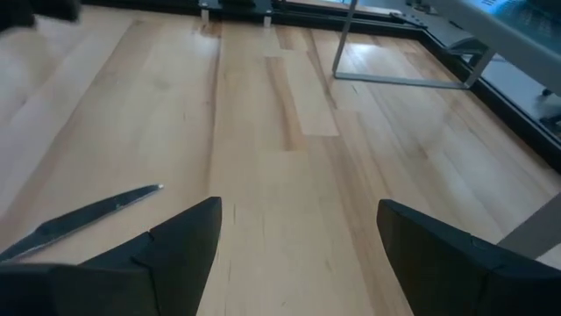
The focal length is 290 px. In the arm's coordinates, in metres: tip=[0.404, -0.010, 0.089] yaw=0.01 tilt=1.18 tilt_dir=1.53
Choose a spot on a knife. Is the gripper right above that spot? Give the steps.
Knife: pixel (63, 225)
Spot straight below the gripper: (272, 308)
Offset right in the picture ≈ -0.149 m
Offset up in the picture ≈ 0.044 m
Picture right, in the arm's axes = (cos(yaw), sin(yaw)) = (cos(0.01), sin(0.01)) = (1.000, 0.010)
Picture up, in the arm's axes = (-sin(yaw), cos(yaw)) = (-0.010, 1.000)
Move = offset right × picture right + offset up × picture up = -0.149 × (1.000, 0.010) + 0.044 × (-0.010, 1.000) = (-0.149, 0.043) m
New position = tip + move = (0.404, -0.010) + (-0.149, 0.043) = (0.255, 0.033) m
Distance to move = √((-0.149)² + 0.043²) = 0.155 m
Lined up (within 0.02 m)? 0.155 ≥ 0.02, so no
